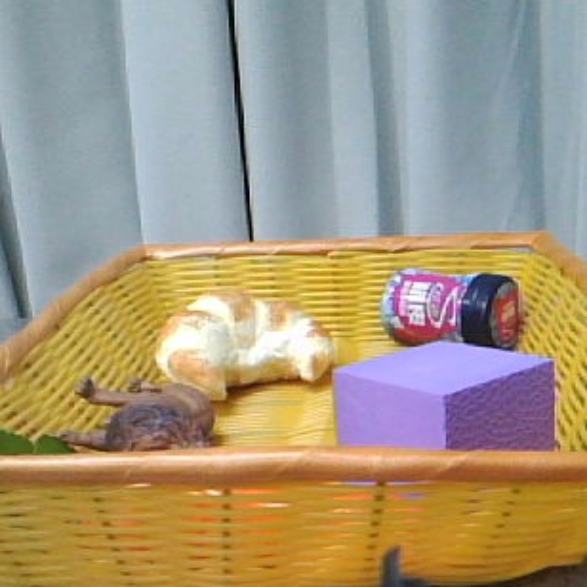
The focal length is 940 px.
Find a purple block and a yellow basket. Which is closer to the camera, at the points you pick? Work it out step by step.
Purple block: at (445, 397), depth ~ 30.7 cm
Yellow basket: at (271, 509), depth ~ 27.9 cm
Compare the depths: 27.9 < 30.7
Answer: yellow basket
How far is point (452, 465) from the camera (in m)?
0.264
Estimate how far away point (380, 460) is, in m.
0.264
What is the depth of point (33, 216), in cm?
75.7
